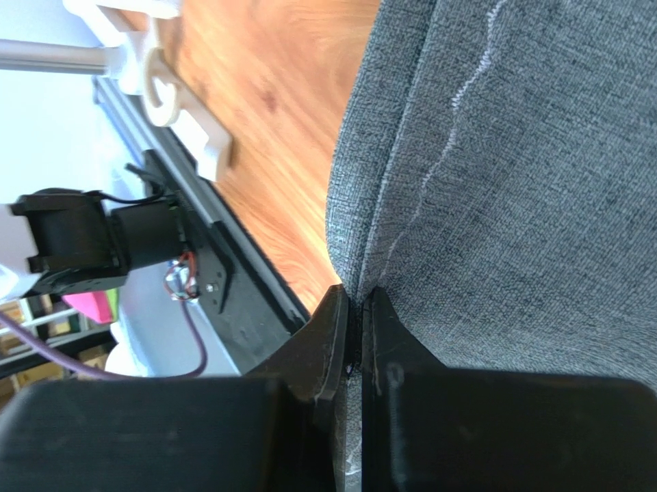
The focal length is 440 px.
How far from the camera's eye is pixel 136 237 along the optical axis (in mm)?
423

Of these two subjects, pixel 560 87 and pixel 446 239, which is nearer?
pixel 560 87

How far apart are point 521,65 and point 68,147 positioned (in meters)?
0.686

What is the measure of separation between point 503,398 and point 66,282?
42.0 centimetres

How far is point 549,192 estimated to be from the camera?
0.433 ft

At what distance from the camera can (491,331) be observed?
15.2 centimetres

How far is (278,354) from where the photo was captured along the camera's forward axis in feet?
0.295

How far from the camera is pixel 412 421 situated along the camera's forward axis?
0.032m

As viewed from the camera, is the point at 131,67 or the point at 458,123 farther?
the point at 131,67

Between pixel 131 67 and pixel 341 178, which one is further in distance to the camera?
pixel 131 67

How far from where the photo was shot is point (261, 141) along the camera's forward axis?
1.049ft

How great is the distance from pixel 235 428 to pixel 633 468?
28 millimetres

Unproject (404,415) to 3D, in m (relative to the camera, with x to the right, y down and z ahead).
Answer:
(0.006, 0.012, 0.032)

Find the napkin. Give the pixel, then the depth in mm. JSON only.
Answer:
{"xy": [580, 205], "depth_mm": 130}

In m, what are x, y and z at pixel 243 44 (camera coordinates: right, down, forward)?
(-0.059, -0.140, 0.308)

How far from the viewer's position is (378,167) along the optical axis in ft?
0.428

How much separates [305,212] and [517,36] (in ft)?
0.641

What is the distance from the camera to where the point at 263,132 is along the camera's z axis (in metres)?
0.316
